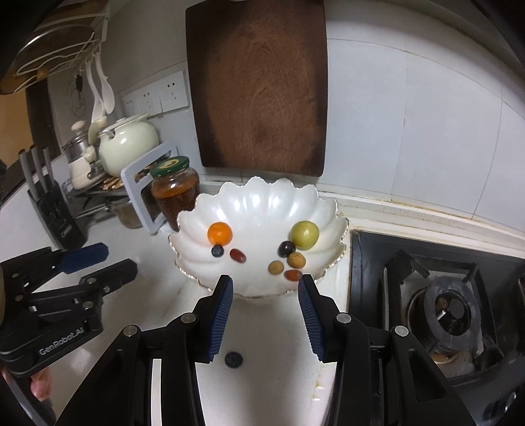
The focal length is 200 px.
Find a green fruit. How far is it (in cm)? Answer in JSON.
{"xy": [305, 231], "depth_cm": 31.5}
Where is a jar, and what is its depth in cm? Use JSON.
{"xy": [176, 182], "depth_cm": 34.3}
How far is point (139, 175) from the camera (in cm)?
34.4
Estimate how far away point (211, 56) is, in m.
0.268
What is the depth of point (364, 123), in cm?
29.7
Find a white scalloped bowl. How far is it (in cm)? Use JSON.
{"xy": [261, 212], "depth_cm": 42.0}
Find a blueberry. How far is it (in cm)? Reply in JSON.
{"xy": [217, 250], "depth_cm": 33.3}
